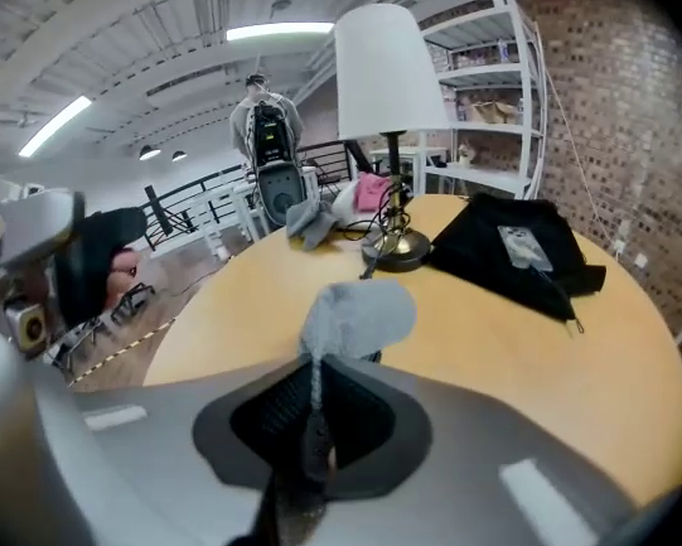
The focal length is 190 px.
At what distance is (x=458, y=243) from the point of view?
32.9cm

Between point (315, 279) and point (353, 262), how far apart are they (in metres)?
0.079

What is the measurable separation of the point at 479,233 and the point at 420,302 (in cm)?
22.7

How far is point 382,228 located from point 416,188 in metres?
2.072

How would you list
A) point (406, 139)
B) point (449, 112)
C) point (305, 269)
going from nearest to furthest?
point (305, 269)
point (449, 112)
point (406, 139)

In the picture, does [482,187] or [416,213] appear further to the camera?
[482,187]

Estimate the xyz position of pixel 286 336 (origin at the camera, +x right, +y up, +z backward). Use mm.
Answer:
(-73, -87, -246)

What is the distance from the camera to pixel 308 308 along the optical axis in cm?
28.3

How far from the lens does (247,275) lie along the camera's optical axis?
377 millimetres

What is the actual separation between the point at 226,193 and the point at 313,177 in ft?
3.546

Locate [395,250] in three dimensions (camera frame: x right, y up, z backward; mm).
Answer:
(96, 39, -330)

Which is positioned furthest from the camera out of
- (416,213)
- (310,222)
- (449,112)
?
(449,112)

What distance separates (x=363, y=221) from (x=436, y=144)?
2.478 meters

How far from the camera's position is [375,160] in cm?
241.9

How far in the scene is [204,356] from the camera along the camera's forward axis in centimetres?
22.4

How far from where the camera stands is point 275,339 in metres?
0.242

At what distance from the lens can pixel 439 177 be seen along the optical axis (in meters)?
2.172

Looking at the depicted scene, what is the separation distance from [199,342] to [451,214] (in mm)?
641

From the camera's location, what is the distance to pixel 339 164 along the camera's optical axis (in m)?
3.718

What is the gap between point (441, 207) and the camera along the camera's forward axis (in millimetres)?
531

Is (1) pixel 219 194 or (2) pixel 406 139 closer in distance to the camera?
(1) pixel 219 194

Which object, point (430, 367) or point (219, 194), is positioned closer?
point (430, 367)

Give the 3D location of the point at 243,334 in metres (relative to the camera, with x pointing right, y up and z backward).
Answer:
(-0.142, -0.094, -0.252)
